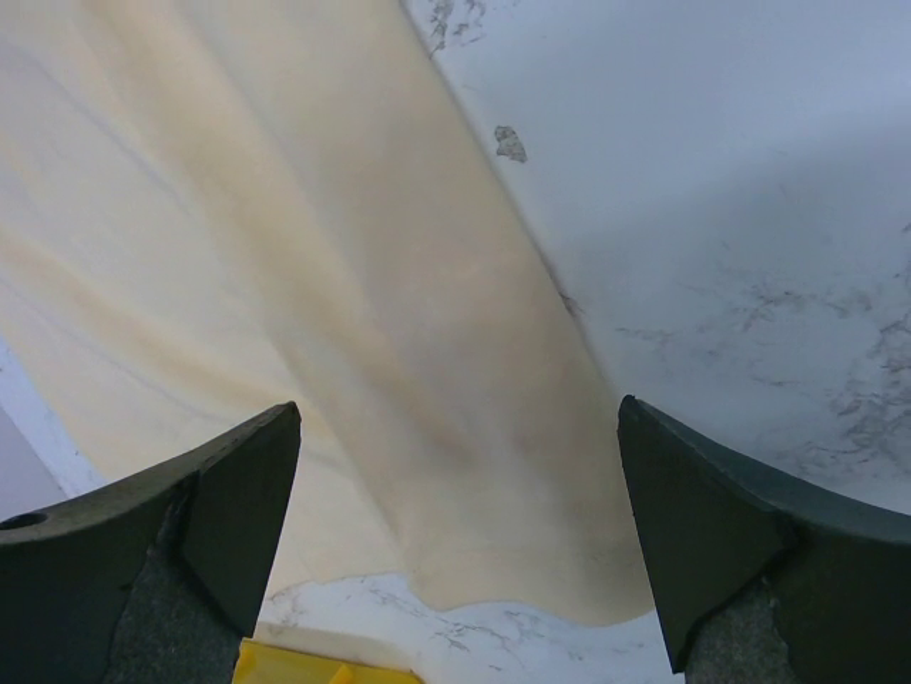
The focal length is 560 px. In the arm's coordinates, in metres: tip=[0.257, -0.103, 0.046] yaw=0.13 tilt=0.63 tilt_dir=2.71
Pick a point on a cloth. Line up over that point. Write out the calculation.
Cloth: at (258, 214)
Going straight down, the gripper lands at: (518, 350)
Gap right in the image ≈ -0.107 m
Gap up in the image ≈ 0.027 m
Image right, in the arm's axes = (cos(yaw), sin(yaw)) = (cos(0.13), sin(0.13)) = (0.992, 0.130)
Image up, in the arm's axes = (-sin(yaw), cos(yaw)) = (-0.130, 0.992)
Move = gap right × image right + gap up × image up = -0.107 × (0.992, 0.130) + 0.027 × (-0.130, 0.992) = (-0.110, 0.013) m
New position = tip + move = (0.257, -0.103) + (-0.110, 0.013) = (0.147, -0.090) m
Distance to move = √((-0.110)² + 0.013²) = 0.111 m
Already lined up (within 0.02 m)? 0.111 ≥ 0.02, so no
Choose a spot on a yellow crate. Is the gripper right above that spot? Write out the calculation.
Yellow crate: at (261, 663)
Going straight down, the gripper lands at: (518, 350)
Gap right in the image ≈ -0.176 m
Gap up in the image ≈ -0.310 m
Image right, in the arm's axes = (cos(yaw), sin(yaw)) = (cos(0.13), sin(0.13)) = (0.992, 0.130)
Image up, in the arm's axes = (-sin(yaw), cos(yaw)) = (-0.130, 0.992)
Move = gap right × image right + gap up × image up = -0.176 × (0.992, 0.130) + (-0.310) × (-0.130, 0.992) = (-0.134, -0.330) m
New position = tip + move = (0.257, -0.103) + (-0.134, -0.330) = (0.123, -0.433) m
Distance to move = √((-0.134)² + (-0.330)²) = 0.356 m
Lined up (within 0.02 m)? 0.356 ≥ 0.02, so no
